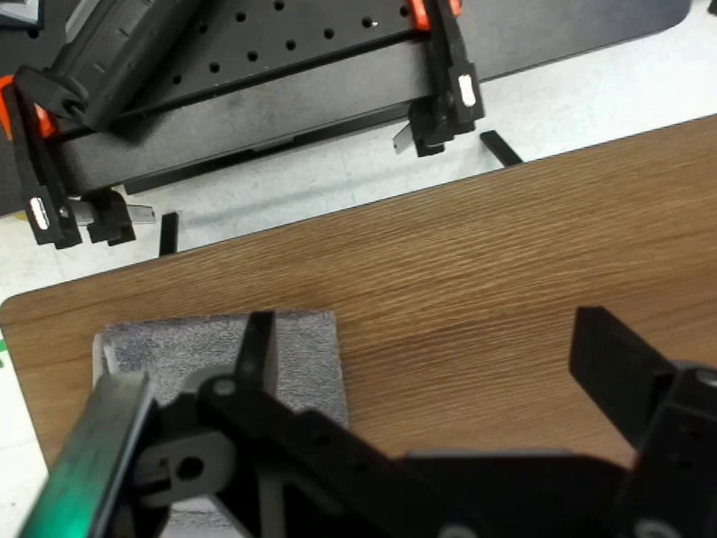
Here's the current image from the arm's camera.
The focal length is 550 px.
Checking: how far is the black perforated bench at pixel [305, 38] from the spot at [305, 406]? 24.6cm
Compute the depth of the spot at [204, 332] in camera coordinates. 37.9cm
